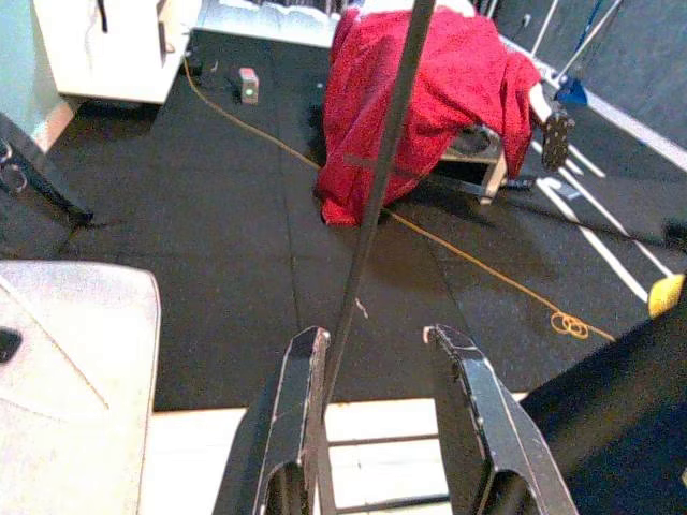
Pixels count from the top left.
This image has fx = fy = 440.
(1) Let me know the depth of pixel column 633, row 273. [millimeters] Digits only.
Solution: 1555
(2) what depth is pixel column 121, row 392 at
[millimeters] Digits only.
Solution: 520
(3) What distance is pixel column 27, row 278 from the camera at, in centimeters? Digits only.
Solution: 60.3
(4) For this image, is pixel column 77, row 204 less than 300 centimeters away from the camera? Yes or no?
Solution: Yes.
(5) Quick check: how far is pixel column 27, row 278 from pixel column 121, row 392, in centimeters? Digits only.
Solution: 23.6
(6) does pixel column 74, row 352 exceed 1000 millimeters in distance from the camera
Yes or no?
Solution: No.
